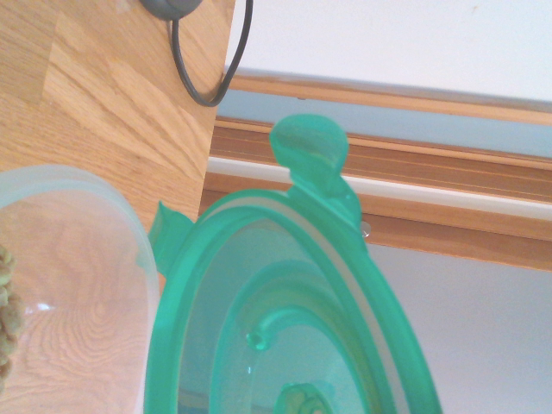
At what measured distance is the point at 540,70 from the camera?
2.532 feet

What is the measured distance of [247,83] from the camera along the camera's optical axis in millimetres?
864

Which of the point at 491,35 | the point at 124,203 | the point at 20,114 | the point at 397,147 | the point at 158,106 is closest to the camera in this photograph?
the point at 124,203

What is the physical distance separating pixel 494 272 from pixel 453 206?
0.285 m

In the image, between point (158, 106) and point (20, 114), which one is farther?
point (158, 106)

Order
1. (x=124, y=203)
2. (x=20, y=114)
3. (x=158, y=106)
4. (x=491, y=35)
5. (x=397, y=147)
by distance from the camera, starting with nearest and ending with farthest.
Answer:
(x=124, y=203)
(x=20, y=114)
(x=158, y=106)
(x=491, y=35)
(x=397, y=147)

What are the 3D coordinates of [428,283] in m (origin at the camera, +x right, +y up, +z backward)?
(0.557, -0.300, -1.938)

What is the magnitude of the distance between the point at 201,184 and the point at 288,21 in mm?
360

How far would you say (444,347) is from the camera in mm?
1887

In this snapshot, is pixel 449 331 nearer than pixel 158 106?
No

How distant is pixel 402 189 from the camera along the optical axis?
1.884 metres

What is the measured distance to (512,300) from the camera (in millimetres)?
1929

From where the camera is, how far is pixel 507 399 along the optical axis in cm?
185.1

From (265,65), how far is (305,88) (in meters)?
0.076

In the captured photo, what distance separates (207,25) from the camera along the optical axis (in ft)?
1.437

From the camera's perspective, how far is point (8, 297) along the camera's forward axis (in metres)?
0.214

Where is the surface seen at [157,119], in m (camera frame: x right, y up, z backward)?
(-0.085, 0.059, -0.374)

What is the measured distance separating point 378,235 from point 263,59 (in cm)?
125.9

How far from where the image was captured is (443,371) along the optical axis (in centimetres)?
186.8

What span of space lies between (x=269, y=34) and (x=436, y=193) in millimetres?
1277

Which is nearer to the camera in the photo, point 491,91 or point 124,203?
point 124,203

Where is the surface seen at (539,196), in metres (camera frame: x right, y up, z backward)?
(0.889, 0.020, -1.789)

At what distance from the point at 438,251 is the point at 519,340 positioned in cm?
41.8
